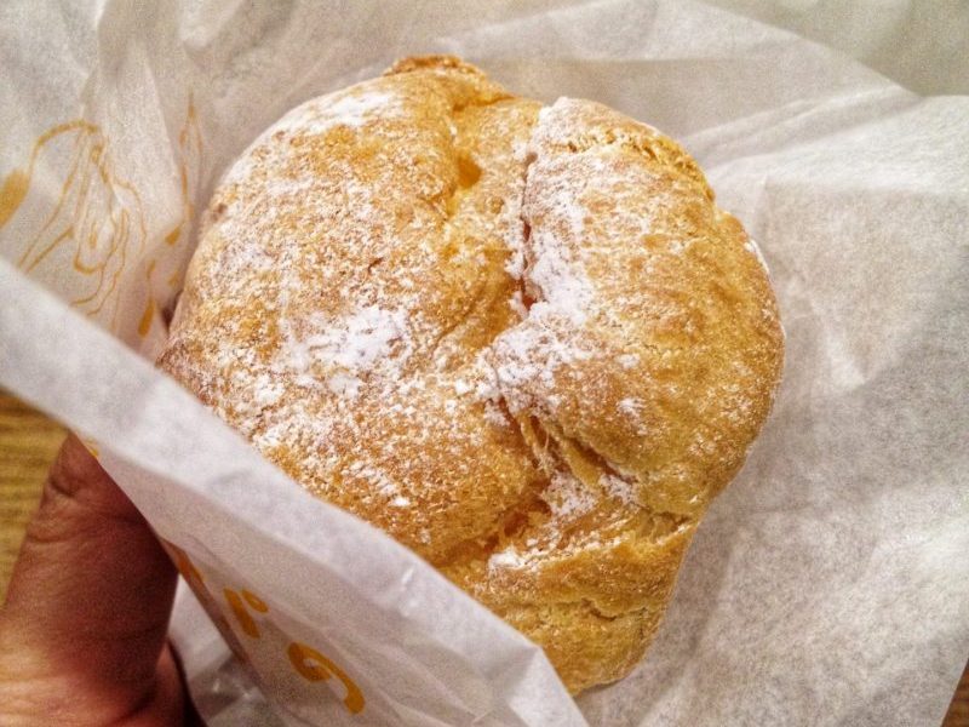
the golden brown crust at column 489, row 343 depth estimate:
19.7 centimeters
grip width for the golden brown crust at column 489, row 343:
8.5 centimeters
